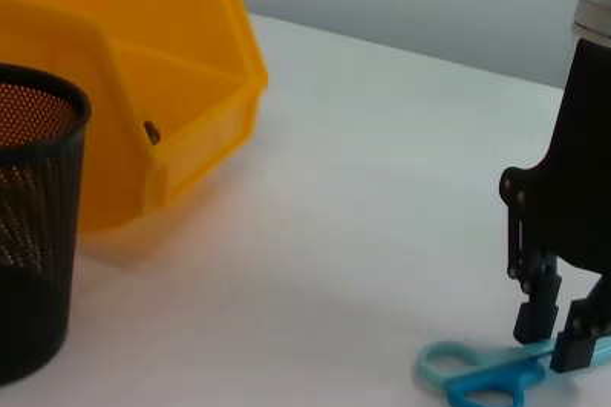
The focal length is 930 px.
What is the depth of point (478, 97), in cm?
76.9
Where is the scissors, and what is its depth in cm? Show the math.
Location: (510, 371)
Edge pixels: (425, 383), (541, 381)
Apparent span = √((541 - 425)² + (383 - 381)²) = 116 px
Real span ≈ 5.4 cm
Distance from the camera = focal length · real span / apparent span = 930 · 5.4 / 116 = 43.3 cm
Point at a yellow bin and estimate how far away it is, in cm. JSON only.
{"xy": [146, 26], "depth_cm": 55.2}
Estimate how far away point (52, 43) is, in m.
0.422
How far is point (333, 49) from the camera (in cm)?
81.4
